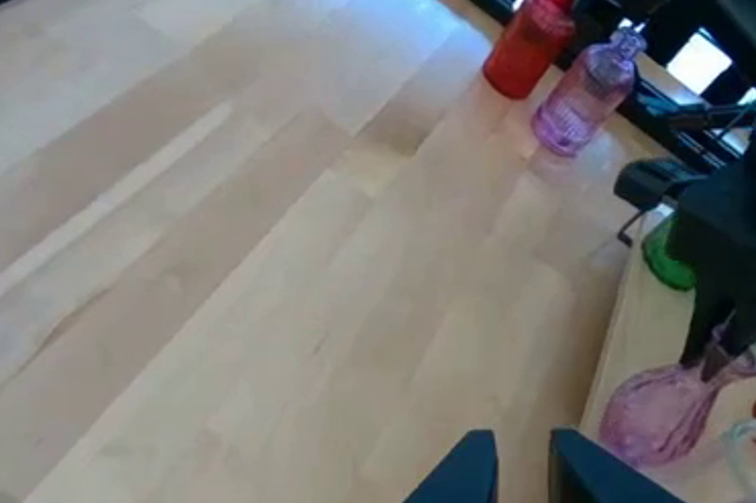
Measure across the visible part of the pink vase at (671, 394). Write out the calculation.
Actual span ≈ 4.7 cm
Edges: (645, 371), (704, 422)
Span in the image = √((704 - 645)² + (422 - 371)²) = 78 px
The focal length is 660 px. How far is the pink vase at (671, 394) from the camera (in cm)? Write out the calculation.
Depth = focal length × actual span / span in the image = 660 × 4.7 / 78 = 39.8 cm
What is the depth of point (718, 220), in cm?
29.4
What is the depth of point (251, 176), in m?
0.486
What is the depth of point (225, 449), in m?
0.384
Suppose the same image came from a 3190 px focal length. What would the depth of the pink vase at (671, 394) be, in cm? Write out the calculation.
Depth = focal length × actual span / span in the image = 3190 × 4.7 / 78 = 192.2 cm
